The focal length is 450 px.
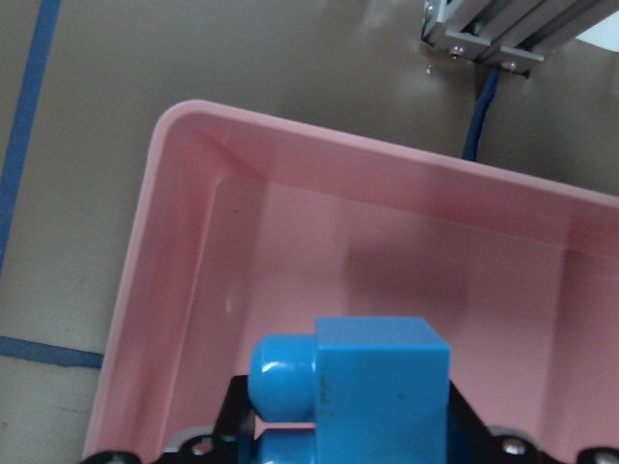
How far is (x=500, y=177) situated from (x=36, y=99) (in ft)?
0.78

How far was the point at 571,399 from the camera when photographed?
269 mm

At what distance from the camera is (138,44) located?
0.812 feet

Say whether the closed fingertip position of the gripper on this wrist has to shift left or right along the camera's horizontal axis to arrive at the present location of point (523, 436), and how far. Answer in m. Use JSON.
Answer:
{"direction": "right", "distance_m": 0.040}

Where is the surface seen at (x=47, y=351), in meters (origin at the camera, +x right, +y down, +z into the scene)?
(-0.144, 0.064, 0.244)

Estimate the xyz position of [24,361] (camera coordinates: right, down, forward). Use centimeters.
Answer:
(-15.6, 6.9, 24.3)

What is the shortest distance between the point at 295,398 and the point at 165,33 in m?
0.21

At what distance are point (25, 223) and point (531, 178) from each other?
0.25 metres

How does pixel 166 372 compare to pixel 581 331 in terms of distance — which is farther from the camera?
pixel 581 331

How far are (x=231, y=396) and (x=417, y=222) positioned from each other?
16.0 centimetres

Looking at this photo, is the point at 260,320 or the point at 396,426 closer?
the point at 396,426

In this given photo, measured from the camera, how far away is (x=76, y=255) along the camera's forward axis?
24.5 centimetres

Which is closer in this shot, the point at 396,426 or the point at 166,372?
the point at 396,426

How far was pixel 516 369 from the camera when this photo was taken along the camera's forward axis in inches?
10.46

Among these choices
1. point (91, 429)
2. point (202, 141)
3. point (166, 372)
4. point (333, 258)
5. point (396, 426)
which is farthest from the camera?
point (333, 258)

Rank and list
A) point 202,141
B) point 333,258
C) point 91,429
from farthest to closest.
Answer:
point 333,258, point 202,141, point 91,429

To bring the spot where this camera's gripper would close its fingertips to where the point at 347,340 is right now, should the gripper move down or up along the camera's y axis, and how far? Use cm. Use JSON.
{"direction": "up", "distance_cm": 2.8}

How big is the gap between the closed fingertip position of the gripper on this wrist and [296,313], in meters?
0.09

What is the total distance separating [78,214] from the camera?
0.804 feet

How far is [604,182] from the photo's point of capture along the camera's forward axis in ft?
0.90

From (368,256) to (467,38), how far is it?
0.420ft

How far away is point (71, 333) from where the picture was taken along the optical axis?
0.803ft

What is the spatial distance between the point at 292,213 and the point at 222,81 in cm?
8.3

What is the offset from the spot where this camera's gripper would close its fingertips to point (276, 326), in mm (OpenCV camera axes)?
(-32, -6, 89)

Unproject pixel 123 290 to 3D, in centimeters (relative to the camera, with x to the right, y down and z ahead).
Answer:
(-6.2, 1.9, 14.8)

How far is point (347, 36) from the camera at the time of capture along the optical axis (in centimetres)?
25.8

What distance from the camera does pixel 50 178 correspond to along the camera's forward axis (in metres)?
0.24
